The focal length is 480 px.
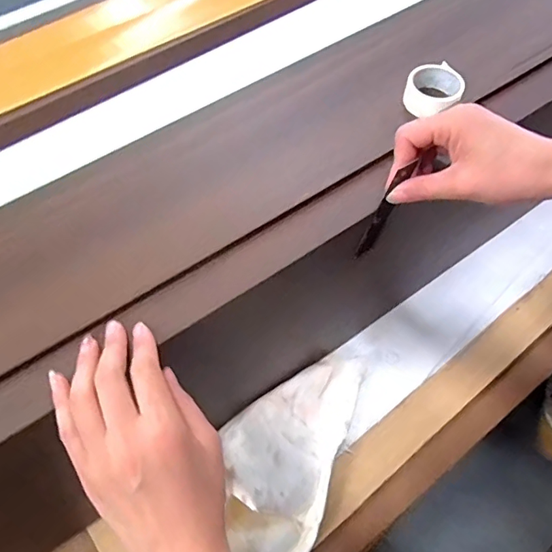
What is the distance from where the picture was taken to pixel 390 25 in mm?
957

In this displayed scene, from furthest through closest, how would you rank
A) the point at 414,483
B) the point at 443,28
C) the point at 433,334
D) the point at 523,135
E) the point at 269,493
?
the point at 443,28 → the point at 433,334 → the point at 414,483 → the point at 269,493 → the point at 523,135

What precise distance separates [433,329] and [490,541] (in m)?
0.36

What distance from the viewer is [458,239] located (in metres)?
0.63

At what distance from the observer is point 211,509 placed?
0.923 feet

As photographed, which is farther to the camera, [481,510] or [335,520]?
[481,510]

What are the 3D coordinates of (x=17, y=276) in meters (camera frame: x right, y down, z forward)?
(-0.407, 0.002, 0.751)

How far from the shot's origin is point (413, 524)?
0.73m

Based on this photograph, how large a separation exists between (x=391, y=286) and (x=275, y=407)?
22.7cm

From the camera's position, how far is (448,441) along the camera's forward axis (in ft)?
2.04

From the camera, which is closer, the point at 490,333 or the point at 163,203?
the point at 490,333

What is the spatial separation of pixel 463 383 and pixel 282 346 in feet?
0.80

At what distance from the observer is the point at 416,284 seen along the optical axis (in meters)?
0.65

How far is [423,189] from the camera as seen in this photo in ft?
1.19

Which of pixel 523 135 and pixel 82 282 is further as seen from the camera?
pixel 82 282

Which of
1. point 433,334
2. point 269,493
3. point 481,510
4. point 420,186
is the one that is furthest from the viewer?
point 481,510

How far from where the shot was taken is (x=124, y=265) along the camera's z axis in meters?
0.82

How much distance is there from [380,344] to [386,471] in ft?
0.53

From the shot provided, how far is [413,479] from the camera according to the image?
60.5 centimetres

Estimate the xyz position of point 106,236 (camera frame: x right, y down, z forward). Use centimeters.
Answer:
(-28.6, -6.7, 80.4)

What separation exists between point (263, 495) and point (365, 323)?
261 millimetres

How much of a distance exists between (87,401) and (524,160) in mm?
325

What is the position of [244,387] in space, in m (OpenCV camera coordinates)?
(-0.041, 0.143, 0.609)
